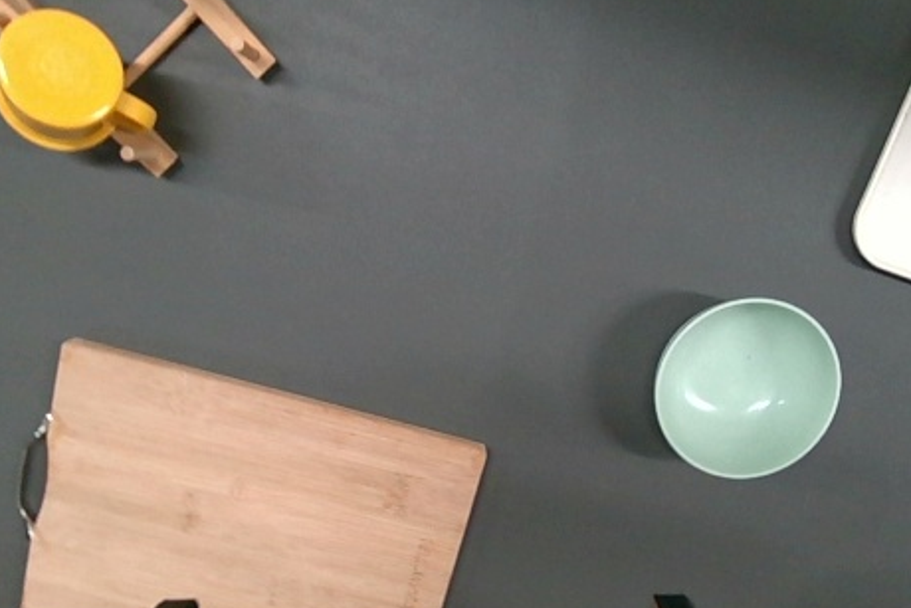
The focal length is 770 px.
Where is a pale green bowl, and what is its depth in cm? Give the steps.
Position in the image: (751, 369)
Endpoints: (656, 389), (838, 389)
Size in pixels = 838 - 656 = 182 px
Real size ≈ 13.0 cm
Distance = focal length · real size / size in pixels = 770 · 13.0 / 182 = 55.0 cm
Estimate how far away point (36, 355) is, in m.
0.587
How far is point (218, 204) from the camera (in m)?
0.565
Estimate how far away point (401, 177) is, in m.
0.564
